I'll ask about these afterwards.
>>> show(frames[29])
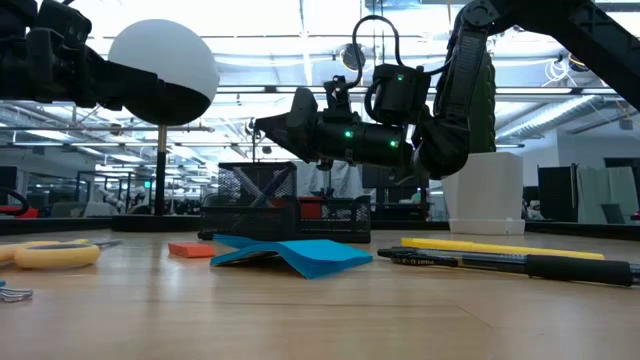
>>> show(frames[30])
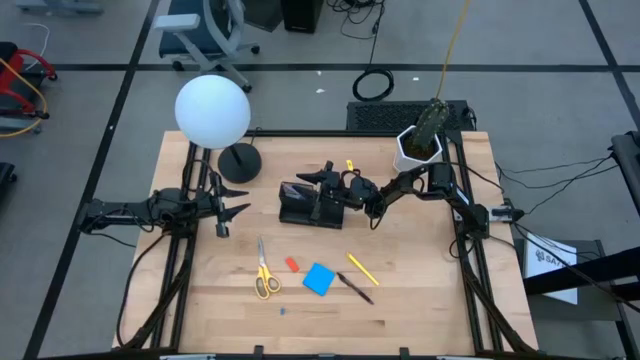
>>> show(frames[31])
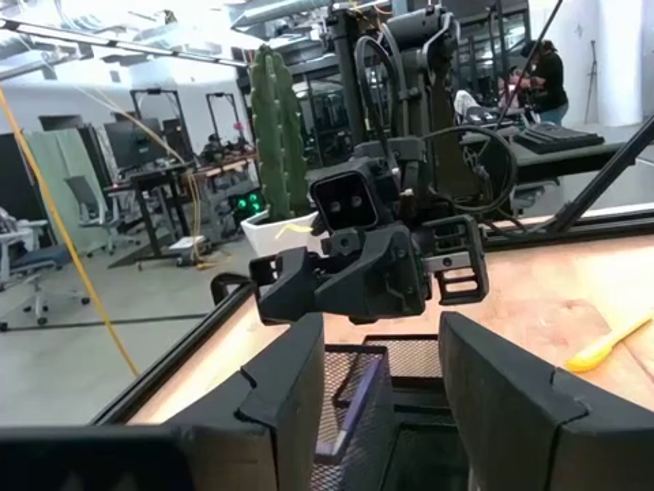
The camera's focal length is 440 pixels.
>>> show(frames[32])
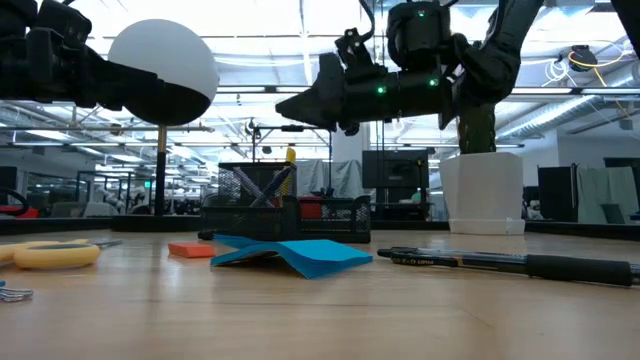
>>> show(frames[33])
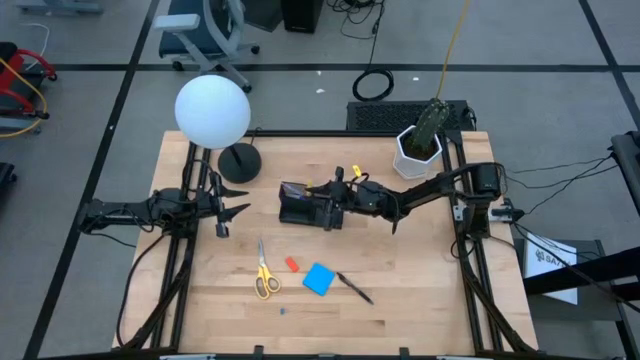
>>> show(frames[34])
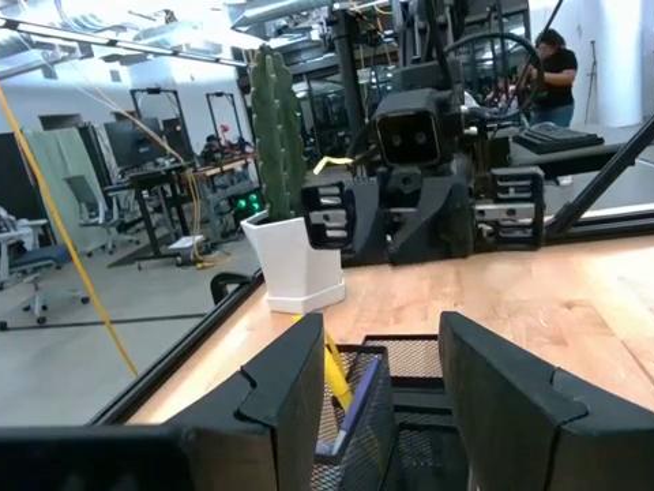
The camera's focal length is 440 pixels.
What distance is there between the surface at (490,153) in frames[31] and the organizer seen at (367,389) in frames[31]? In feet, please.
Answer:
3.4 feet
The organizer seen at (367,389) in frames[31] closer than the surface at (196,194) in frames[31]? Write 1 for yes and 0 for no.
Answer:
1
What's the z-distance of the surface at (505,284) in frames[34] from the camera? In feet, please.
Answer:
2.0 feet
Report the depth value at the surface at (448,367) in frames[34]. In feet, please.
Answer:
0.3 feet
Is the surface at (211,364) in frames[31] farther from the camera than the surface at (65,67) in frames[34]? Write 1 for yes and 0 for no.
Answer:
0
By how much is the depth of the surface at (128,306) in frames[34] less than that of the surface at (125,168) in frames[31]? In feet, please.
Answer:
2.6 feet
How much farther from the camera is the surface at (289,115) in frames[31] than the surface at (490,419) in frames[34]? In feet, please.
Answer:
1.7 feet
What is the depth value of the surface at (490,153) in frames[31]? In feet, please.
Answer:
3.8 feet
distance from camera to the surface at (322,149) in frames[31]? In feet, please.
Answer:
15.8 feet
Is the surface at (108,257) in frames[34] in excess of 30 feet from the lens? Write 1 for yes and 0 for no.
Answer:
0
